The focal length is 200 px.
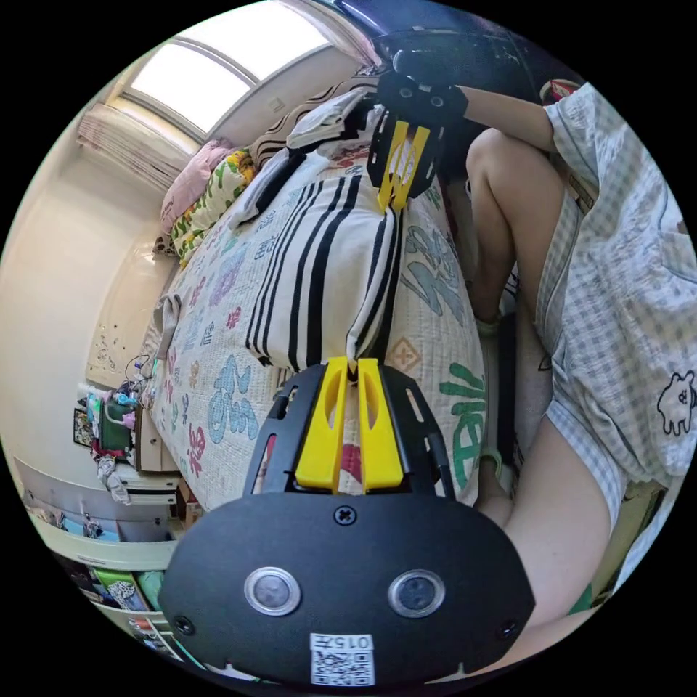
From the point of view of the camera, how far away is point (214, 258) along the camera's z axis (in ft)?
1.970

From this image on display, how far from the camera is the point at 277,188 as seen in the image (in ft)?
1.590

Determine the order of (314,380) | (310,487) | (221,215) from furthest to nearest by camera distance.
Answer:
(221,215) → (314,380) → (310,487)

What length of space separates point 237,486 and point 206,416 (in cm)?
18.0

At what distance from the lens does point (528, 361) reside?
0.369 metres

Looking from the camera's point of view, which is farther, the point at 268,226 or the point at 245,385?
the point at 268,226

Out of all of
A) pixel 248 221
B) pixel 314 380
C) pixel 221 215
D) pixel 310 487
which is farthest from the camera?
pixel 221 215

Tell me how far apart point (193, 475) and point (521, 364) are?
808 millimetres

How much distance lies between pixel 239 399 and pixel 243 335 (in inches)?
4.45

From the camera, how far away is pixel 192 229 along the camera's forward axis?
1058mm

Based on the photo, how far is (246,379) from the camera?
0.964 ft

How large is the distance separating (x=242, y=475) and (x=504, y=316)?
696mm

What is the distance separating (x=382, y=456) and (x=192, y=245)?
68.48 inches

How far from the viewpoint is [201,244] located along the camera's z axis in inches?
40.44

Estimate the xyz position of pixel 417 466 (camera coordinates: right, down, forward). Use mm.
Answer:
(23, 39, 64)

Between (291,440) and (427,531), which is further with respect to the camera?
(291,440)

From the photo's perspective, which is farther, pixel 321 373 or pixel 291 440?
pixel 321 373

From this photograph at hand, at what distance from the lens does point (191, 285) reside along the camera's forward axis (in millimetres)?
730

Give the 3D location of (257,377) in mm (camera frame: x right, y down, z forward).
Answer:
(-139, 32, 280)

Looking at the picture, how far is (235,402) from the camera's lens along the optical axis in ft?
0.979

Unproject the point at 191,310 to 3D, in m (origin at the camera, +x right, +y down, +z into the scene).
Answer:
(-0.589, -0.166, 0.598)

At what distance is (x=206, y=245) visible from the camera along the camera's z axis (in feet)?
2.770

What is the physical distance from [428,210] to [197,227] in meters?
1.624
